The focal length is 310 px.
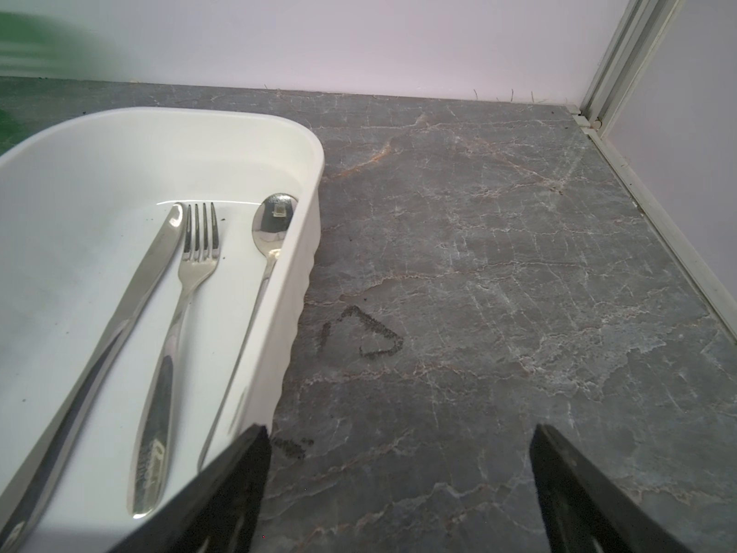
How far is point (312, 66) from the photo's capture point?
371mm

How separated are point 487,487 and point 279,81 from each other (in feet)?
1.40

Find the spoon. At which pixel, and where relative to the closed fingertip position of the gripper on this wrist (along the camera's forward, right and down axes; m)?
[273,225], offset (0.122, -0.071, -0.081)

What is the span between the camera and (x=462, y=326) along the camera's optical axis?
0.18 m

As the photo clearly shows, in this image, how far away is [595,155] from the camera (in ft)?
0.96

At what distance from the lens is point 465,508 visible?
0.445 feet

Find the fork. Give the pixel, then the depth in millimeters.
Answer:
[164,383], 172 millimeters

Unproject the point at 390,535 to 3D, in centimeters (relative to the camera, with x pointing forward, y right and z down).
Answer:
(13.2, 1.0, 10.1)

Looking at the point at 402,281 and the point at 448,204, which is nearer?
the point at 402,281

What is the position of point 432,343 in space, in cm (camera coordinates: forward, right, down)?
(18.0, 3.8, 3.6)

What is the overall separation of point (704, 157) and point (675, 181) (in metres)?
0.03

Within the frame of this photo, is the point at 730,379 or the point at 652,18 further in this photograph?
the point at 652,18

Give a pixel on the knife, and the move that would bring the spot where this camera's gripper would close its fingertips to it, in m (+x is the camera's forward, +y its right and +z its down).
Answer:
(143,287), offset (0.111, -0.146, -0.042)

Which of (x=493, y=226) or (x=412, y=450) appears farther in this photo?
(x=493, y=226)

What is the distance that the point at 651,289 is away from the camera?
0.20 m

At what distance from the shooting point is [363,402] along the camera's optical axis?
16.2cm

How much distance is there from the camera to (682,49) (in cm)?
26.1

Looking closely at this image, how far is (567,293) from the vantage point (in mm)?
198

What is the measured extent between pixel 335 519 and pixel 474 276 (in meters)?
0.15

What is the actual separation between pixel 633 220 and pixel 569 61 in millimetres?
235
